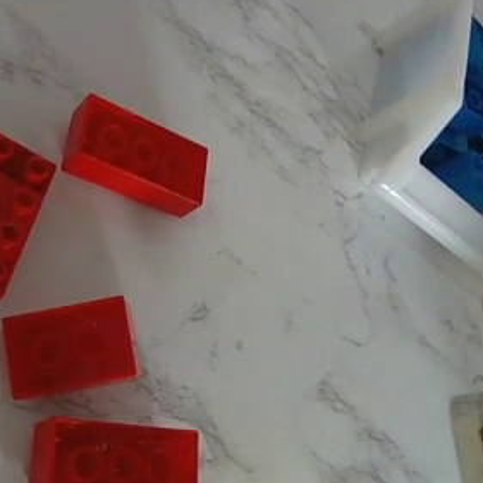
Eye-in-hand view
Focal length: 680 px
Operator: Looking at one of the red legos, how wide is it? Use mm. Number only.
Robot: 33
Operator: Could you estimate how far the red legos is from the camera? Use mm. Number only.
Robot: 257
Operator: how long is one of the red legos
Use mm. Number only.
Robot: 49
